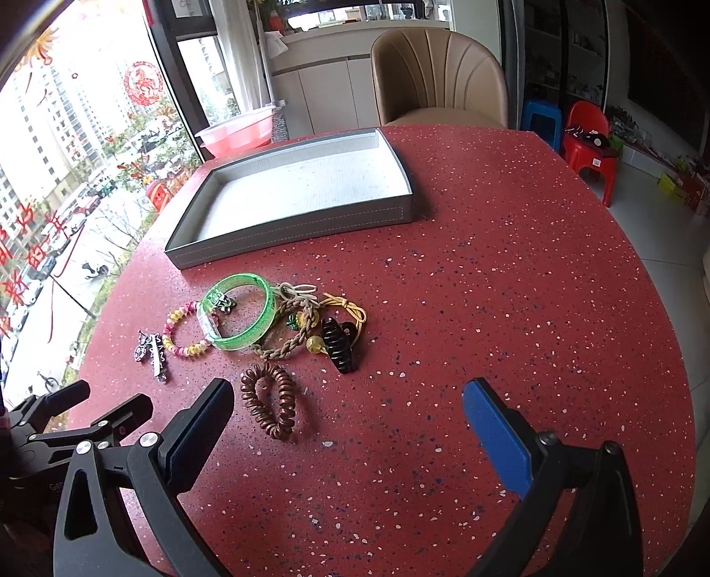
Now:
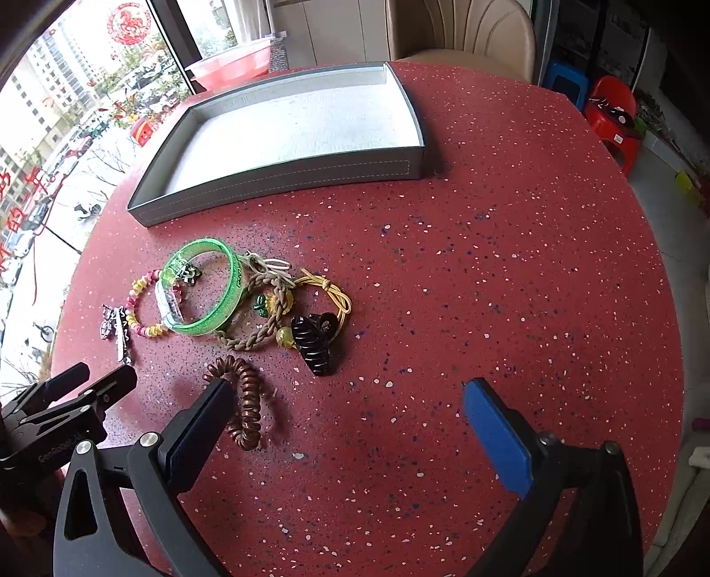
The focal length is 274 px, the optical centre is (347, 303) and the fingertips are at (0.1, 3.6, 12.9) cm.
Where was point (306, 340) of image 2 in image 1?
[332, 340]
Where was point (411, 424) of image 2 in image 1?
[424, 406]
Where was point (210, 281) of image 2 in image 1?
[244, 309]
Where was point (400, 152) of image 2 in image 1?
[394, 201]
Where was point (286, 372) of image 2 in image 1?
[315, 373]
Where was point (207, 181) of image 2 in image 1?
[236, 229]
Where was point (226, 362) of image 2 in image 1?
[262, 369]
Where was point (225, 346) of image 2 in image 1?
[260, 357]
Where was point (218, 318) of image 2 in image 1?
[254, 334]
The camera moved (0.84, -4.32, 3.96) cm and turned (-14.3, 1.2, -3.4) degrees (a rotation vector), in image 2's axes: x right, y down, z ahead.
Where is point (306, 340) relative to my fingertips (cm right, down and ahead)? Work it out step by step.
Same point in image 1: (332, 340)
Lens distortion: small
With the camera's turn undone = (332, 340) rotated by (14.3, -1.2, 3.4) degrees = (326, 270)
Shift in y = 270 - 340 = -70 px
Pixels from centre = 270 - 303 = -33 px
Depth = (focal length * move down - pixels from centre * move ahead) / shift = (274 * (-4.32) - (-33) * 3.96) / (-70) = (-1183.68 - (-130.68)) / (-70) = -1053 / (-70) = 15.0 cm
Right of the camera = (x - centre x) * depth / focal length = (306 - 347) * 15.0 / 274 = -2.2 cm
Down from the camera = (y - centre y) * depth / focal length = (340 - 303) * 15.0 / 274 = 2.0 cm
From the fingertips = (right, down, depth) - fingertips = (-2.2, 2.0, 15.0) - (0.1, 3.6, 12.9) = (-2.3, -1.6, 2.1) cm
Between the fingers? no
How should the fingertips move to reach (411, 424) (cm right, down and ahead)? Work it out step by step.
Same point in image 1: (424, 406)
Lens distortion: small
With the camera's turn undone = (424, 406) rotated by (14.3, -1.2, 3.4) degrees = (410, 337)
Shift in y = 337 - 424 = -87 px
Pixels from centre = 337 - 303 = 34 px
Depth = (focal length * move down - pixels from centre * move ahead) / shift = (274 * (-4.32) - 34 * 3.96) / (-87) = (-1183.68 - 134.64) / (-87) = -1318.32 / (-87) = 15.2 cm
Right of the camera ~ 3.9 cm
Down from the camera ~ 7.4 cm
From the fingertips = (right, down, depth) - fingertips = (3.9, 7.4, 15.2) - (0.1, 3.6, 12.9) = (3.8, 3.8, 2.3) cm
Between the fingers? no
